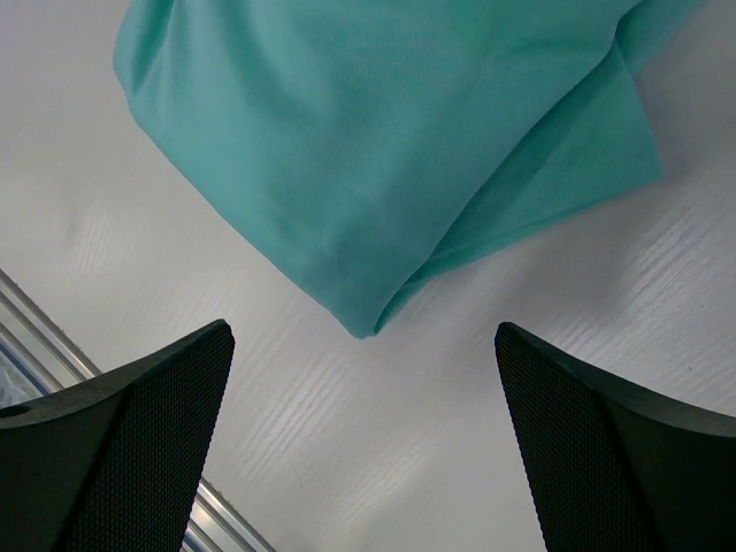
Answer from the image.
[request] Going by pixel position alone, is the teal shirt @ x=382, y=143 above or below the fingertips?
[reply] above
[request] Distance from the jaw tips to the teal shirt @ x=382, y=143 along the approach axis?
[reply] about 0.052 m
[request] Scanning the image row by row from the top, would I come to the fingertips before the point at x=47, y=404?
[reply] yes
